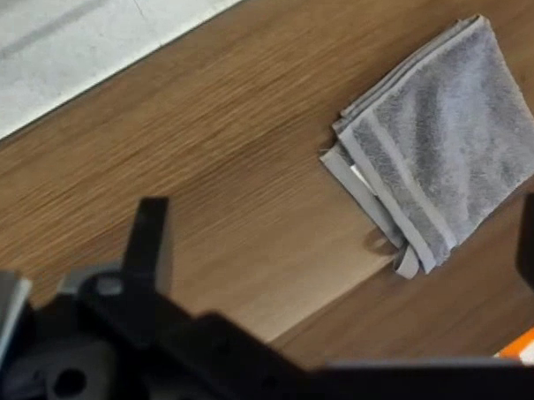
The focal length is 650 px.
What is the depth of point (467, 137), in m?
0.62
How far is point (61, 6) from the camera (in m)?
1.24
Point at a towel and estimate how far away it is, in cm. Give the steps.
Pixel: (451, 137)
Endpoints: (360, 204), (521, 94)
Span in the image = sqrt((521 - 360)**2 + (204 - 94)**2) = 195 px
Actual span ~ 19.5 cm
Distance from the camera = focal length * actual span / span in the image = 650 * 19.5 / 195 = 65.0 cm
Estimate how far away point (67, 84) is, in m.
1.28
